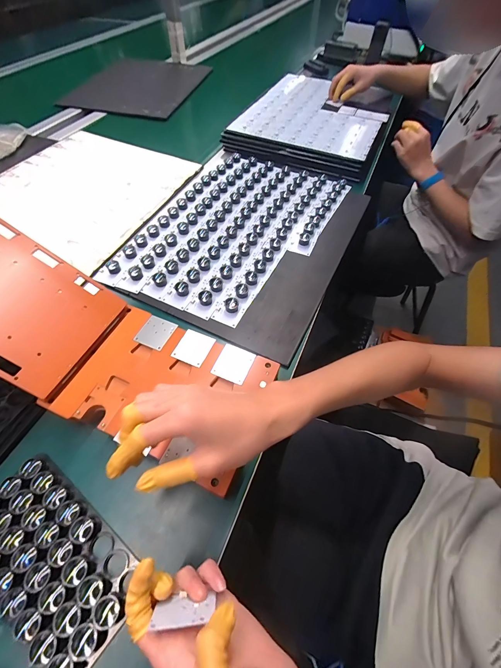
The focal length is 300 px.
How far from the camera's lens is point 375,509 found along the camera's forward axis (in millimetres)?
431

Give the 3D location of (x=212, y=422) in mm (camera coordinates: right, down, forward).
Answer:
(-30, 71, 239)

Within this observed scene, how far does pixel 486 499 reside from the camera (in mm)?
412

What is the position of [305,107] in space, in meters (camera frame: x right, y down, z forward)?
(0.153, -0.629, 0.825)

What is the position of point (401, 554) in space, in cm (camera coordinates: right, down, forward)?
(20.6, 30.3, 40.7)

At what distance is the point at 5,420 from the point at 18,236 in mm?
234

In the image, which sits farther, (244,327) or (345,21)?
(345,21)

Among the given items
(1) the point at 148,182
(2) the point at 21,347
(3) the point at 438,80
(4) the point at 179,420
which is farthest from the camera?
(3) the point at 438,80

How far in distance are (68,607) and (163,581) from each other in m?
0.114

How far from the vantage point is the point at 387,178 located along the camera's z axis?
1.000 metres

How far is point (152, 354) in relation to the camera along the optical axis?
39.6cm

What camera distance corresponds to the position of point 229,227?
0.567m

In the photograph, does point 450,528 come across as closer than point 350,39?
Yes

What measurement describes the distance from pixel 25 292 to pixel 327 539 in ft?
1.733

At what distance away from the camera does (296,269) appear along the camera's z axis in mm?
543

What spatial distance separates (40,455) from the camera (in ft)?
1.153

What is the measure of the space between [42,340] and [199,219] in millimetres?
371

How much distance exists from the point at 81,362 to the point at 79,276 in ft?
0.396

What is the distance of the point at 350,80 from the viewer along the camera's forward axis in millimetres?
839

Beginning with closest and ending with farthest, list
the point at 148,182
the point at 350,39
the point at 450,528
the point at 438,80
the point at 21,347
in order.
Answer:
the point at 21,347 → the point at 450,528 → the point at 148,182 → the point at 438,80 → the point at 350,39

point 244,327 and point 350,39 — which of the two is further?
point 350,39

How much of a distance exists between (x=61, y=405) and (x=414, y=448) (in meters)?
0.546

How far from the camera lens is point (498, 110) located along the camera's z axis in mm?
651
